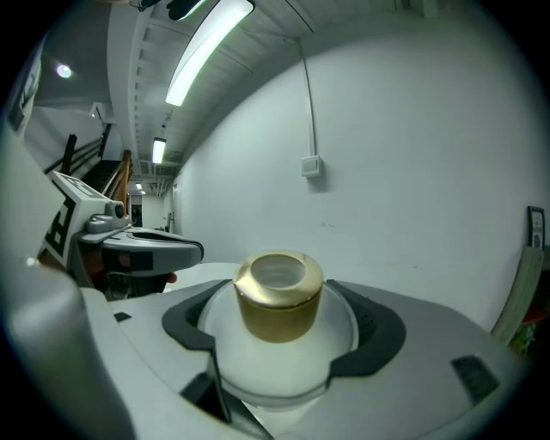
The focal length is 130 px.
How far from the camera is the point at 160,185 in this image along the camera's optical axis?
11.998 ft

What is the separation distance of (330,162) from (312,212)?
0.244 m

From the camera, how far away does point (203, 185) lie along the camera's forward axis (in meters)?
1.527

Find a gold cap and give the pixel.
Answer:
[279, 295]

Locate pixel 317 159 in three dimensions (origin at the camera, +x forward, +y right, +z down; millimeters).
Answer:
(528, 179, -259)

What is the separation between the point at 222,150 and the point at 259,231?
3.134 ft

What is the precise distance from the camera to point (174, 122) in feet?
4.873

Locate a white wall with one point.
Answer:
(404, 155)

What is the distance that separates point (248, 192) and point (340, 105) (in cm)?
75.5

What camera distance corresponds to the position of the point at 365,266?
0.455 metres

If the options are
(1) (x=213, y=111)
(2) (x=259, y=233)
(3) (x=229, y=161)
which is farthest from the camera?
(1) (x=213, y=111)

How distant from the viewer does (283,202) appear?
2.345ft

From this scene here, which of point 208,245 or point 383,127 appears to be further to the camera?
point 208,245

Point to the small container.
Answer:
[279,331]

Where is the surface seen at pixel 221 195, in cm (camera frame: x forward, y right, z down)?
(118.9, -53.4, -22.2)

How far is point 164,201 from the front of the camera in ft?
13.925

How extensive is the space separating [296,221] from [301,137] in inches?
17.61

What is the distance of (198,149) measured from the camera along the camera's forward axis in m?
1.701

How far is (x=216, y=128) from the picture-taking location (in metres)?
1.296
